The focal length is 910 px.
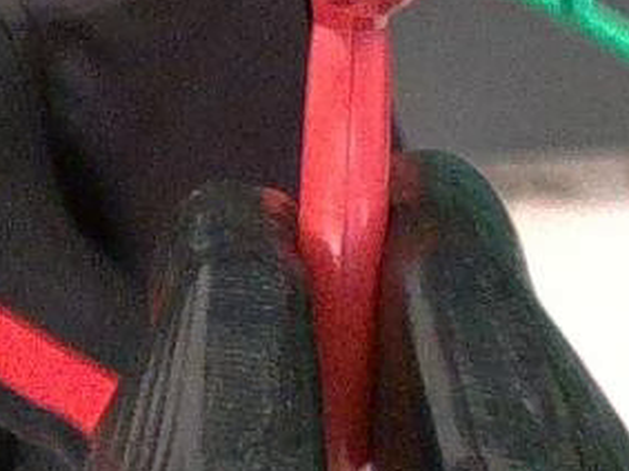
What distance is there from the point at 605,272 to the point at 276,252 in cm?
93.2

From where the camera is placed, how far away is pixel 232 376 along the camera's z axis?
64 millimetres

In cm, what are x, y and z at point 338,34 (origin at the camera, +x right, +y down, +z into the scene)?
(0.2, -1.9, 8.5)

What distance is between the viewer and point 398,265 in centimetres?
8.0

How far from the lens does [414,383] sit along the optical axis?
68 millimetres

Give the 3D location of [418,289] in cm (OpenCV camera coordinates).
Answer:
(0.8, 0.4, 7.4)

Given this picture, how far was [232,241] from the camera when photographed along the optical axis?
7.8 cm

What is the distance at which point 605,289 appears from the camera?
95.1 centimetres

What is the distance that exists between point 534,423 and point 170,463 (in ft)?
0.08

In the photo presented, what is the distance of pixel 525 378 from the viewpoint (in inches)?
2.54

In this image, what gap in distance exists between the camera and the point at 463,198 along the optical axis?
8.7 cm

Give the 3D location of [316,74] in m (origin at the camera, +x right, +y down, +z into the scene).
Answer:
(0.000, -0.016, 0.087)

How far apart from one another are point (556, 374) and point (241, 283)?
0.080ft

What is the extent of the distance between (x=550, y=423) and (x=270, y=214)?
34 millimetres

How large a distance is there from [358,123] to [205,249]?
20mm

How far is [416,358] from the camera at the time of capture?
2.67 inches

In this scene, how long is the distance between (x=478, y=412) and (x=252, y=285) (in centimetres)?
2.0

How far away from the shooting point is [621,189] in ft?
3.31
